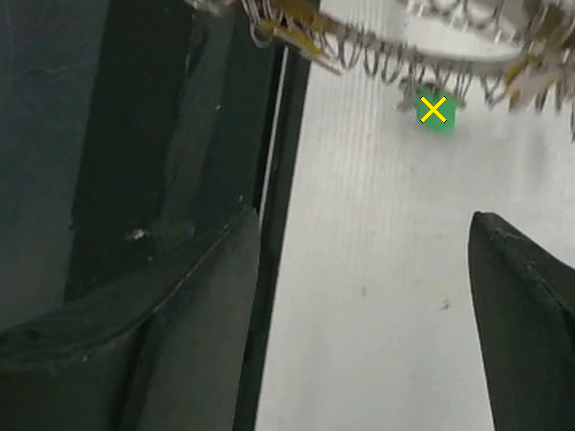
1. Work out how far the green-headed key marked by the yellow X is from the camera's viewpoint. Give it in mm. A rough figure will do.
It's 383 millimetres away.
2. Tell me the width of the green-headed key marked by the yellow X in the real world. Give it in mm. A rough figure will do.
Roughly 24 millimetres.
